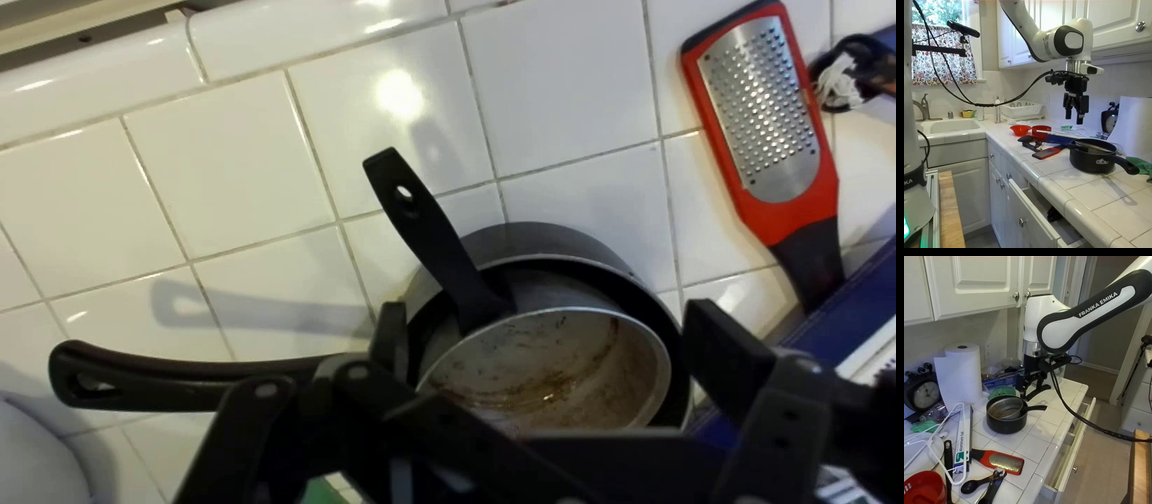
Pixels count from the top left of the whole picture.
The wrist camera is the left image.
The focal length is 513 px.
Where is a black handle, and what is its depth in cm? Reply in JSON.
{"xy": [435, 246], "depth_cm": 23.6}
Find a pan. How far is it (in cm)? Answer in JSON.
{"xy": [546, 374], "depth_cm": 38.4}
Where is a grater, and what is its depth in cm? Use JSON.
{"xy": [766, 126], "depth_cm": 32.9}
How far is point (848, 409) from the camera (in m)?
0.11
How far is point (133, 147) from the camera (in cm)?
33.5
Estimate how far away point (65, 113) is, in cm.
32.4
